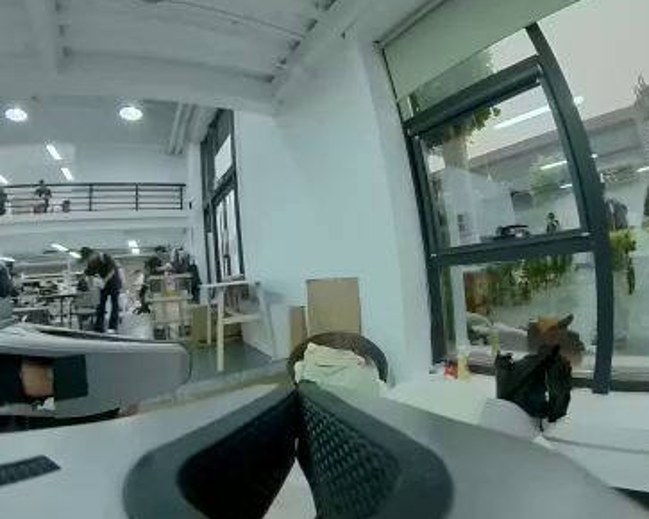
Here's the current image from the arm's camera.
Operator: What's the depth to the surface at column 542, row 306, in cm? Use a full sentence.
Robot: The distance from the camera to the surface at column 542, row 306 is 119.5 cm.
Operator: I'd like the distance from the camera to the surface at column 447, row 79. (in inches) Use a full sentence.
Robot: In this image, the depth of the surface at column 447, row 79 is roughly 54.9 in.
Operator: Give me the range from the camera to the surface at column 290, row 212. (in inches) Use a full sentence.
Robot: The surface at column 290, row 212 appears at a camera distance of 94.9 in.
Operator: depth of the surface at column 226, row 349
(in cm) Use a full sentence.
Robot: The distance between the lens and the surface at column 226, row 349 is 276.9 cm.
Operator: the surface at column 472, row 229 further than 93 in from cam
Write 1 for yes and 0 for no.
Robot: 0
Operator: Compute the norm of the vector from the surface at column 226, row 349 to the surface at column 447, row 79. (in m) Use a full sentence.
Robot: Between the surface at column 226, row 349 and the surface at column 447, row 79, the distance is 3.096 m.
